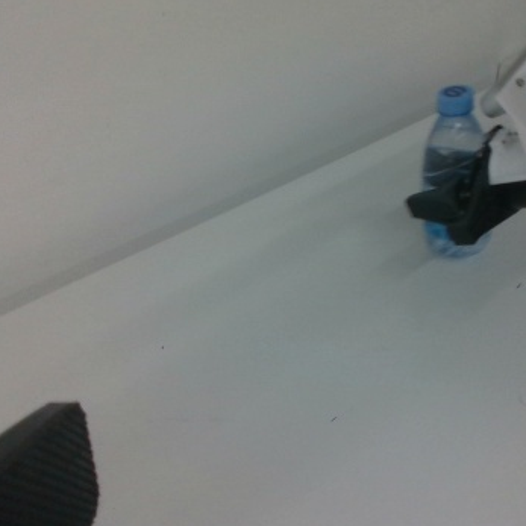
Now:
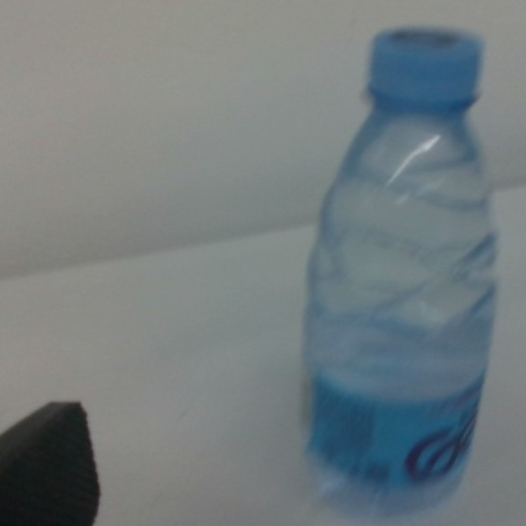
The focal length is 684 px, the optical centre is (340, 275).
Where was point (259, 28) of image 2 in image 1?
[49, 141]
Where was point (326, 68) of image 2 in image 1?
[102, 153]
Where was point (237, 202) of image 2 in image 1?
[61, 251]
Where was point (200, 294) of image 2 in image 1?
[57, 325]
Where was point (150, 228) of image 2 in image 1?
[3, 284]
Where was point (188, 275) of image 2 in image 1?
[44, 313]
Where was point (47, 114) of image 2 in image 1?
out of view
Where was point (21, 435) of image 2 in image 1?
on the gripper
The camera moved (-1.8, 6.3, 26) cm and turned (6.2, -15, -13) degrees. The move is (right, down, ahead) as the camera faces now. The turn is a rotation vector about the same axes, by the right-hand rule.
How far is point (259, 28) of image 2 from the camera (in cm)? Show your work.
Match in image 1: (49, 141)
Lens distortion: small
Without the rotation = (49, 141) rotated by (-6.2, 15, 13) degrees = (271, 185)
Shift in y = 185 - 28 = 157 px
Pixels from centre = 185 - 275 = -90 px
Depth = (focal length * move down - pixels from centre * move ahead) / shift = (684 * 6.3 - (-90) * 26) / 157 = (4309.2 - (-2340)) / 157 = 6649.2 / 157 = 42.4 cm
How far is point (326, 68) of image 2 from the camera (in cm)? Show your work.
Match in image 1: (102, 153)
Lens distortion: small
Without the rotation = (102, 153) rotated by (-6.2, 15, 13) degrees = (314, 205)
Shift in y = 205 - 68 = 137 px
Pixels from centre = 205 - 275 = -70 px
Depth = (focal length * move down - pixels from centre * move ahead) / shift = (684 * 6.3 - (-70) * 26) / 137 = (4309.2 - (-1820)) / 137 = 6129.2 / 137 = 44.7 cm
